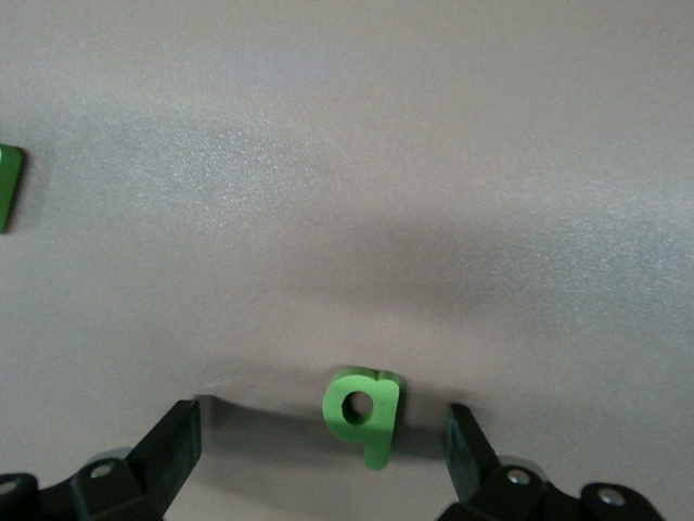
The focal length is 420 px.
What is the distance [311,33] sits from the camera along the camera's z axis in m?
0.13

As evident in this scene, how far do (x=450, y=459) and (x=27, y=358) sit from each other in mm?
155

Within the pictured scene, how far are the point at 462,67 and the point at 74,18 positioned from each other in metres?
0.12

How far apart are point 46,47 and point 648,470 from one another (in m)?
0.24

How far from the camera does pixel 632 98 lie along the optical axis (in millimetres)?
126

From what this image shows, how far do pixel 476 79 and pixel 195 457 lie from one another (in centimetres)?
15.7

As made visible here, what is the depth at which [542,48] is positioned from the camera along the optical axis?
126mm

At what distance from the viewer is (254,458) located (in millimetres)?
150

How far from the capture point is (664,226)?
0.428ft

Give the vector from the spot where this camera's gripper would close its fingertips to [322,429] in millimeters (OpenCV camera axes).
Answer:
(1, -5, -18)

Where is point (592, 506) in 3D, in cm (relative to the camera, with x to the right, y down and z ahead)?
(5.4, 5.4, 9.3)

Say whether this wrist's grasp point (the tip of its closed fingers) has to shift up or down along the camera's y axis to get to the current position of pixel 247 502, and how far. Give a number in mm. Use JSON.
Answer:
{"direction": "down", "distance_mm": 24}

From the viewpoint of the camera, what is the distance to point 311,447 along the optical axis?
0.485 ft

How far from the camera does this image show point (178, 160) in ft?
0.45

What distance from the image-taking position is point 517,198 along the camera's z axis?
132 mm

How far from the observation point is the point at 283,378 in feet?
0.48

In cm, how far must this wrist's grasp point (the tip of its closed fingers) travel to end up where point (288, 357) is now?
3.8

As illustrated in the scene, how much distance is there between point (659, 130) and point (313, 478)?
16.0cm

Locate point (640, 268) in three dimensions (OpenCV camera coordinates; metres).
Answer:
(0.092, 0.001, 0.132)

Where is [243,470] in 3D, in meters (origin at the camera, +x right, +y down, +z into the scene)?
(-0.039, 0.074, 0.151)

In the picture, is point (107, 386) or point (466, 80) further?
point (107, 386)

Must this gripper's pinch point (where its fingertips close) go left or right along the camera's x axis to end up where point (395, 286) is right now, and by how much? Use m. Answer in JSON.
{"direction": "right", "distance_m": 0.025}

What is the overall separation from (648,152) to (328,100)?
0.330ft
